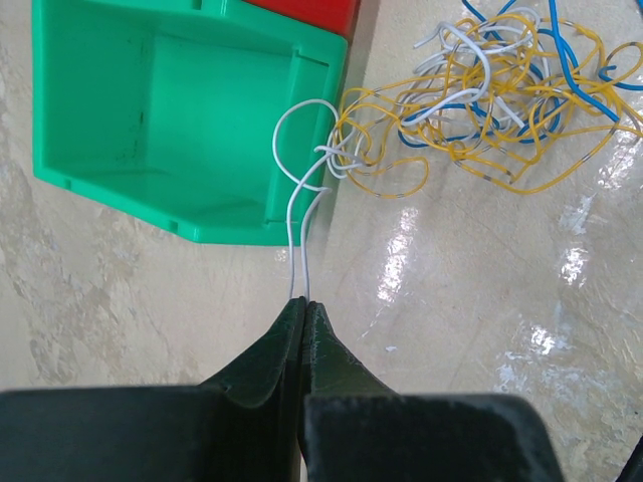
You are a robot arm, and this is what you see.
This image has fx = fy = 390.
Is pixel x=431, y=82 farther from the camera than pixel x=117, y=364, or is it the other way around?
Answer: Pixel x=117, y=364
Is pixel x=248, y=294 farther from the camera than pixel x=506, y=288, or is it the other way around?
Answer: Pixel x=248, y=294
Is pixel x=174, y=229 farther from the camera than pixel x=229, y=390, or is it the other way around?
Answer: Pixel x=174, y=229
